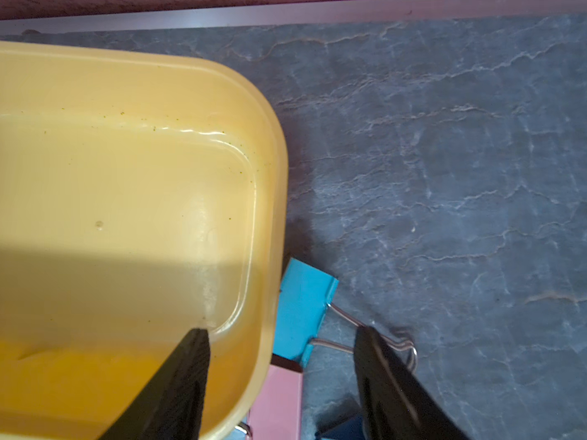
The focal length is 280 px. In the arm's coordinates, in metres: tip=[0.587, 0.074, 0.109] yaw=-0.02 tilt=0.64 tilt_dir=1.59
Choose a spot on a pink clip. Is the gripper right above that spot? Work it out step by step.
Pink clip: pixel (280, 398)
Going straight down, the gripper lands at: (282, 302)
Error right in the picture: about -0.001 m
Error up in the picture: about -0.049 m
Picture right, in the arm's axes = (cos(yaw), sin(yaw)) = (cos(-0.02), sin(-0.02)) = (1.000, -0.020)
Picture up, in the arm's axes = (-sin(yaw), cos(yaw)) = (0.020, 1.000)
Move = error right * picture right + error up * picture up = -0.001 * (1.000, -0.020) + (-0.049) * (0.020, 1.000) = (-0.002, -0.049) m
New position = tip + move = (0.587, 0.074) + (-0.002, -0.049) = (0.585, 0.025) m
Length of the move = sqrt((-0.002)^2 + (-0.049)^2) = 0.049 m
Lined up (within 0.02 m)? 0.049 >= 0.02, so no
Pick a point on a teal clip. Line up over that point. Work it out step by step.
Teal clip: pixel (305, 308)
Going straight down, the gripper lands at: (282, 302)
Error right in the picture: about 0.014 m
Error up in the picture: about -0.004 m
Picture right, in the arm's axes = (cos(yaw), sin(yaw)) = (cos(-0.02), sin(-0.02)) = (1.000, -0.020)
Picture up, in the arm's axes = (-sin(yaw), cos(yaw)) = (0.020, 1.000)
Move = error right * picture right + error up * picture up = 0.014 * (1.000, -0.020) + (-0.004) * (0.020, 1.000) = (0.014, -0.004) m
New position = tip + move = (0.587, 0.074) + (0.014, -0.004) = (0.601, 0.070) m
Length of the move = sqrt(0.014^2 + (-0.004)^2) = 0.015 m
Already lined up (within 0.02 m)? 0.015 < 0.02, so yes
